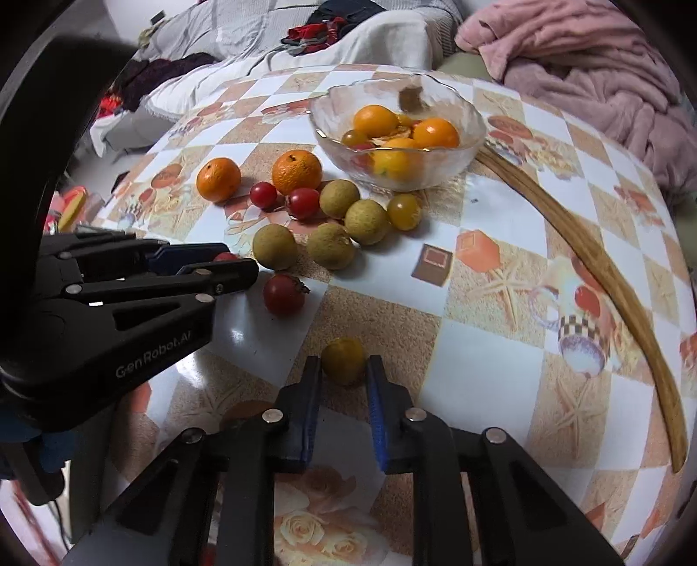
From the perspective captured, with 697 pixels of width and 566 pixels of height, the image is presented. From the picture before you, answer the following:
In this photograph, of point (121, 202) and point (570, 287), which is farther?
point (121, 202)

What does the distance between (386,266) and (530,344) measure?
0.096 m

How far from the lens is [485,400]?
0.374ft

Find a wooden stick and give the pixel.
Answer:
[587, 261]

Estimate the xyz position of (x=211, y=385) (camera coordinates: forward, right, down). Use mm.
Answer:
(137, -76, 51)

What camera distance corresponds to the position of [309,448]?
0.071 metres

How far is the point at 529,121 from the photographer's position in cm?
20.0

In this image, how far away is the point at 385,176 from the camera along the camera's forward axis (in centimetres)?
15.0

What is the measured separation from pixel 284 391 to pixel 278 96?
1.198ft

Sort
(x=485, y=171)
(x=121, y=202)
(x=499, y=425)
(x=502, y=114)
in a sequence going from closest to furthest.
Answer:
(x=499, y=425) → (x=485, y=171) → (x=502, y=114) → (x=121, y=202)

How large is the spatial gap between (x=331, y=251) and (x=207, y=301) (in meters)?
0.071

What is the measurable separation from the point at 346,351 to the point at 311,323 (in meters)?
0.034

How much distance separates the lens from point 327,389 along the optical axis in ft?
0.422

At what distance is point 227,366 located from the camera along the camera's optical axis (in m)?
0.140

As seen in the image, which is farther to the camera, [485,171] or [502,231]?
[485,171]

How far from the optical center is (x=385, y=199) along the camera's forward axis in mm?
174

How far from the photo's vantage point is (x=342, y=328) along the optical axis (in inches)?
5.55

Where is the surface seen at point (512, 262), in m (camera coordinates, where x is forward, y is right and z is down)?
(0.142, 0.106, -0.022)
